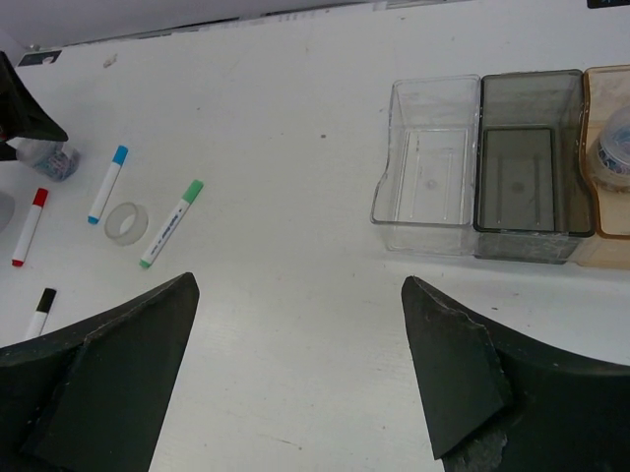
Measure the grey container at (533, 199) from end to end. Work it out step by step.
True span ≈ 16.8 cm
Opposite edges: (528, 73), (535, 262)
Apparent span = √((535 − 528)² + (262 − 73)²) = 189 px
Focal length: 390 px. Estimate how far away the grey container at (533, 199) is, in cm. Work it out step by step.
Distance = focal length × true span ÷ apparent span = 390 × 16.8 ÷ 189 = 34.7 cm
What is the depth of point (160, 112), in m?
0.57
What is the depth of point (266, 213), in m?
0.43
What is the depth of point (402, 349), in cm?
33.2
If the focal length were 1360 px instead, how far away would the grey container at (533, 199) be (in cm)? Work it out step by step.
Distance = focal length × true span ÷ apparent span = 1360 × 16.8 ÷ 189 = 120.9 cm
